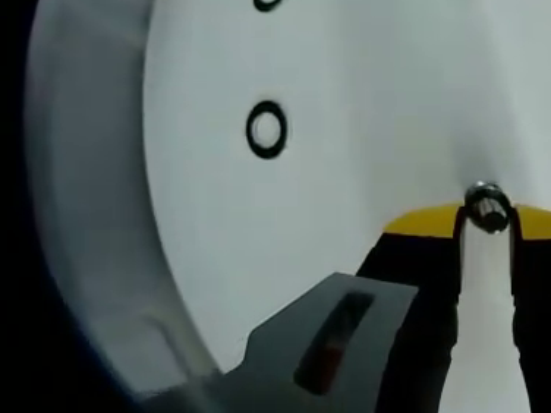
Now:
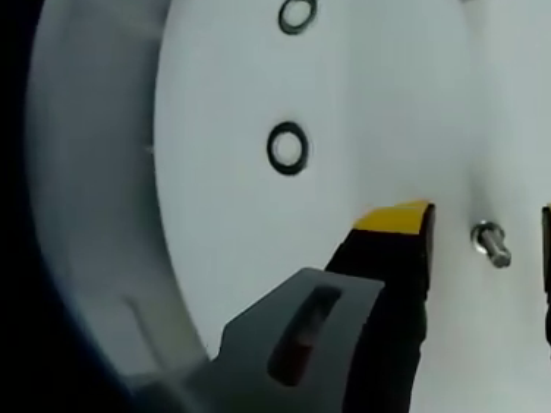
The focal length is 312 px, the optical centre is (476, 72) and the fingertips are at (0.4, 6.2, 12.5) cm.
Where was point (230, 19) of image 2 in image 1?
[209, 8]
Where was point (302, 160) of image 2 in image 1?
[281, 140]
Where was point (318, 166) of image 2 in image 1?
[299, 146]
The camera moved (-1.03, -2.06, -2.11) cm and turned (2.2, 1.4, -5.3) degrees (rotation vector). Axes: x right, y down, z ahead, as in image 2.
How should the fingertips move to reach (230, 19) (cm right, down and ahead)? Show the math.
Same point in image 1: (209, 8)
Lens distortion: too large to triangulate
Depth by eye ~ 19.2 cm
Right of the camera ~ -19.9 cm
Down from the camera ~ -4.3 cm
Offset = (right, down, depth) - fingertips = (-19.9, -4.3, 19.2) - (0.4, 6.2, 12.5) = (-20.3, -10.5, 6.7) cm
Between the fingers? no
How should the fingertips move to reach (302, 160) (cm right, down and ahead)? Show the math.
Same point in image 1: (281, 140)
Lens distortion: too large to triangulate
Depth by eye ~ 17.0 cm
Right of the camera ~ -11.0 cm
Down from the camera ~ 5.5 cm
Offset = (right, down, depth) - fingertips = (-11.0, 5.5, 17.0) - (0.4, 6.2, 12.5) = (-11.4, -0.7, 4.5) cm
Between the fingers? no
